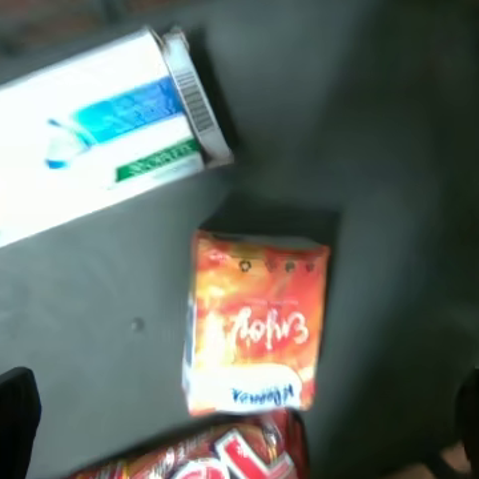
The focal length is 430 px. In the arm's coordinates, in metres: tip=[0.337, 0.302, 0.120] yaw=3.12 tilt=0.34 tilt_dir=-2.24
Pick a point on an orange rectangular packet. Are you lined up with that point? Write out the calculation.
Orange rectangular packet: pixel (257, 319)
Where the gripper would land: (200, 293)
Error right in the image ≈ 0.022 m
Error up in the image ≈ -0.012 m
Image right, in the arm's axes = (cos(yaw), sin(yaw)) = (cos(3.12), sin(3.12)) = (-1.000, 0.022)
Image up, in the arm's axes = (-sin(yaw), cos(yaw)) = (-0.022, -1.000)
Move = error right × image right + error up × image up = 0.022 × (-1.000, 0.022) + (-0.012) × (-0.022, -1.000) = (-0.022, 0.012) m
Target = tip + move = (0.337, 0.302) + (-0.022, 0.012) = (0.315, 0.314) m
Distance to move = √((-0.022)² + 0.012²) = 0.025 m
Lined up (within 0.02 m)? 0.025 ≥ 0.02, so no
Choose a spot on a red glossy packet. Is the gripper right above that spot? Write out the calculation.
Red glossy packet: pixel (201, 458)
Where the gripper would land: (200, 293)
Error right in the image ≈ 0.002 m
Error up in the image ≈ -0.082 m
Image right, in the arm's axes = (cos(yaw), sin(yaw)) = (cos(3.12), sin(3.12)) = (-1.000, 0.022)
Image up, in the arm's axes = (-sin(yaw), cos(yaw)) = (-0.022, -1.000)
Move = error right × image right + error up × image up = 0.002 × (-1.000, 0.022) + (-0.082) × (-0.022, -1.000) = (0.000, 0.082) m
Target = tip + move = (0.337, 0.302) + (0.000, 0.082) = (0.337, 0.384) m
Distance to move = √(0.000² + 0.082²) = 0.082 m
Lined up (within 0.02 m)? 0.082 ≥ 0.02, so no
